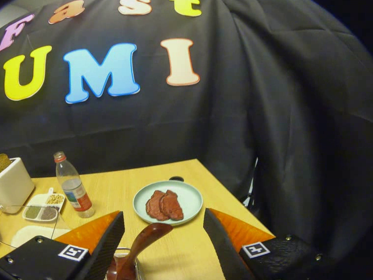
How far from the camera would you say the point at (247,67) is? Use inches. 29.0in
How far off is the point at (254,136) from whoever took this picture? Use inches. 30.6in
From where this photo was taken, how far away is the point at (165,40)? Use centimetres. 64.9cm
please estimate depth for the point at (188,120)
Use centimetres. 77.6cm
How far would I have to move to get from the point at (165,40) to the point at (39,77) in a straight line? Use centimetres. 67.0cm
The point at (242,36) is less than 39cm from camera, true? No
